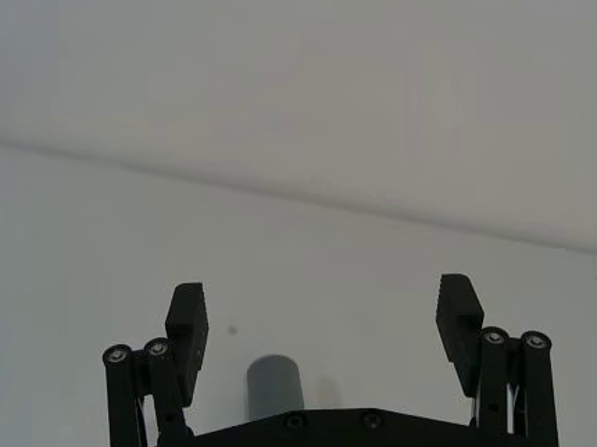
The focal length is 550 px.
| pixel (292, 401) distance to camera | 24.8 centimetres |
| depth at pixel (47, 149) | 48.3 centimetres |
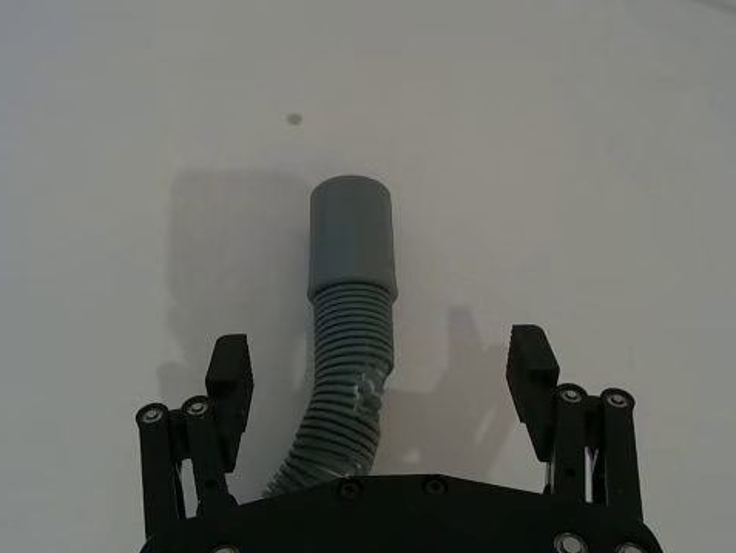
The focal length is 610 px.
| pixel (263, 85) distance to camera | 26.3 centimetres |
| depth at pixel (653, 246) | 24.8 centimetres |
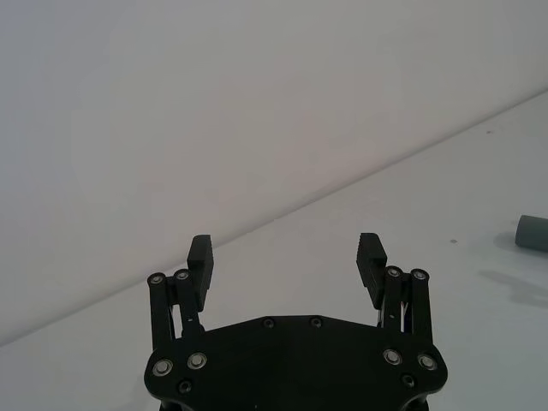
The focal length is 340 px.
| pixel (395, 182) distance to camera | 42.5 centimetres |
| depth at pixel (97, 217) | 32.8 centimetres |
